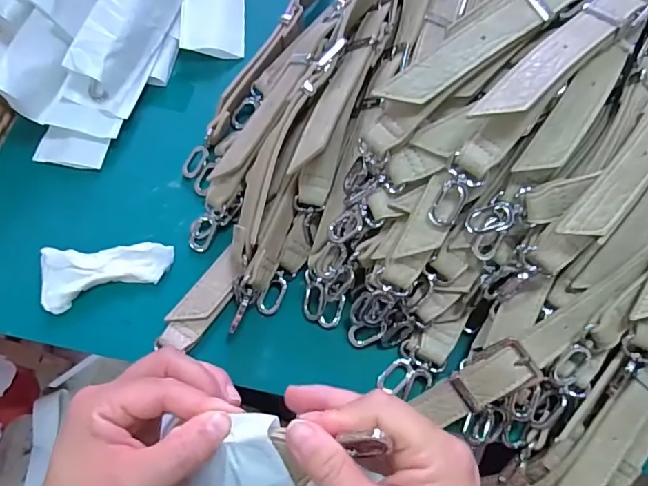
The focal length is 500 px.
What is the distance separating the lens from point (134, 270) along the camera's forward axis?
0.38 m

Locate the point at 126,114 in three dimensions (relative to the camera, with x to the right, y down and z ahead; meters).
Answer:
(-0.169, -0.109, 0.424)

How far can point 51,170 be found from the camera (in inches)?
16.28

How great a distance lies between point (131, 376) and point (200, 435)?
0.171 ft

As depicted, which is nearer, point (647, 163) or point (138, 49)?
point (647, 163)

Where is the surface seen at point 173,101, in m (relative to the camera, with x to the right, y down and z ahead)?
(-0.134, -0.126, 0.443)

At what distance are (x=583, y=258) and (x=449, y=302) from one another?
0.09 metres

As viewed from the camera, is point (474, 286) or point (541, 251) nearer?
point (541, 251)

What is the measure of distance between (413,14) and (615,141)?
174 millimetres

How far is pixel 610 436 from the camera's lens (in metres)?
0.32

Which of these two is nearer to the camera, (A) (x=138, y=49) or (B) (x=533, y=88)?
(B) (x=533, y=88)

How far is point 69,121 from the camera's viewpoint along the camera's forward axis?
1.384 ft

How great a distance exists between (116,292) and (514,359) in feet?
0.94

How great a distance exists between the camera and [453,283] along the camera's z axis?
1.094 ft

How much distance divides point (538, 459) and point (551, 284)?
4.80 inches

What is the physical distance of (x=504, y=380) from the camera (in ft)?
1.03

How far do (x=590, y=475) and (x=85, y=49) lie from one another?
0.48 metres

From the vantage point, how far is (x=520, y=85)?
0.917ft

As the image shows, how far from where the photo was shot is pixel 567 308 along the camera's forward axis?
12.30 inches

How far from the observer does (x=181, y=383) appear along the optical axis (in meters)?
0.26

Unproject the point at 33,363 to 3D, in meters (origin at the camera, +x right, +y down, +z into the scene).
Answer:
(-0.552, 0.229, 0.945)

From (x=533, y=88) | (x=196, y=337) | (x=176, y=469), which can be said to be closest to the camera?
(x=176, y=469)

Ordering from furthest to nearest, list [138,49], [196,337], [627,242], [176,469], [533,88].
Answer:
[138,49]
[196,337]
[627,242]
[533,88]
[176,469]
